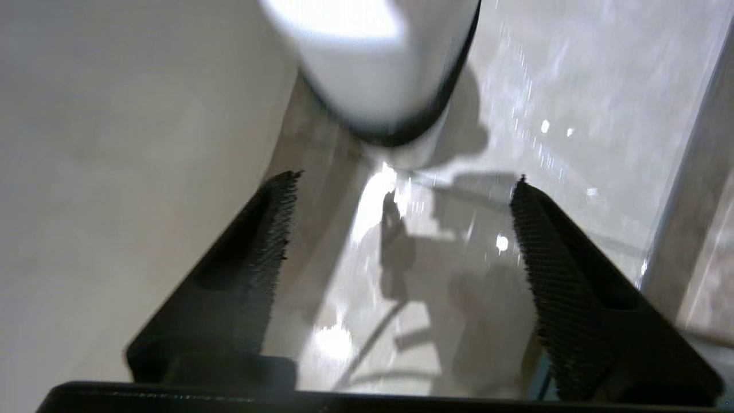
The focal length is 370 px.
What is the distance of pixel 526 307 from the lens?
0.977 feet

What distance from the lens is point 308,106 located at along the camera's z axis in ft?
1.127

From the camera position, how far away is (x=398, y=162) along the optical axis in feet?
1.066
